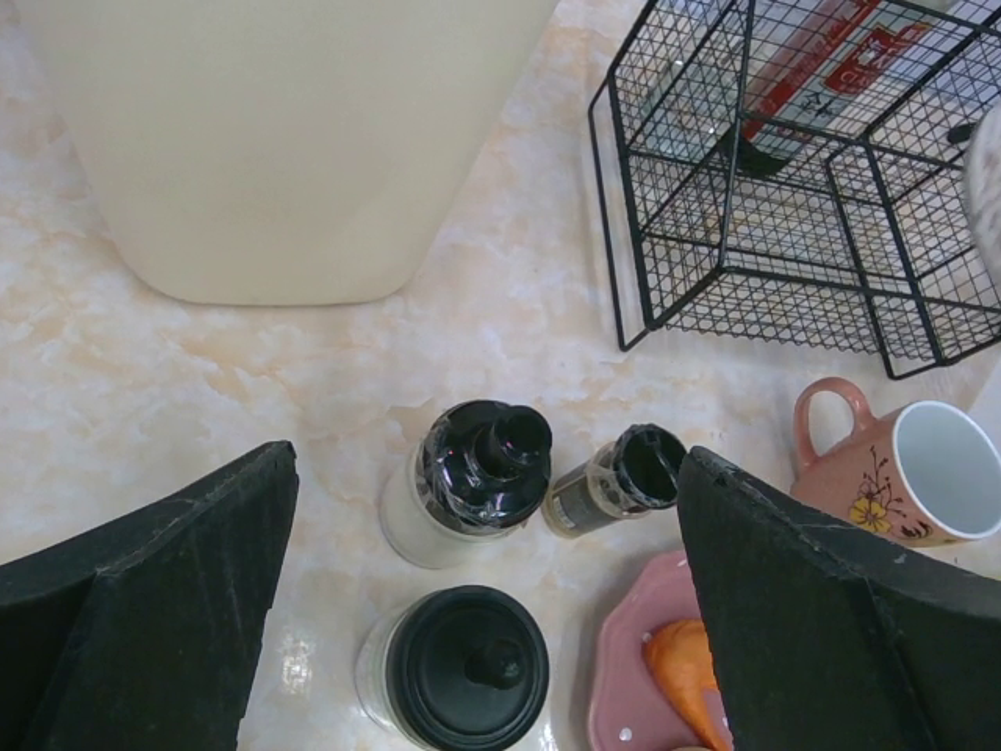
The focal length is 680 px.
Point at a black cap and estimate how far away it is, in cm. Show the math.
Position in the image: (466, 657)
Opposite edges: (387, 668), (548, 668)
Span in pixels = 548 - 387 = 161 px
Actual span ~ 6.4 cm
Distance = focal length * actual span / span in pixels = 680 * 6.4 / 161 = 27.0 cm
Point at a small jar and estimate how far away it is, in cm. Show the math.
Position in the image: (618, 485)
Opposite edges: (604, 448), (626, 518)
Span in pixels = sqrt((626 - 604)**2 + (518 - 448)**2) = 73 px
Actual span ~ 3.7 cm
Distance = focal length * actual span / span in pixels = 680 * 3.7 / 73 = 34.5 cm
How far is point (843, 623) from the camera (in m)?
0.08
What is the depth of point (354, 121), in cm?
25.5
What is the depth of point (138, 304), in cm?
38.5
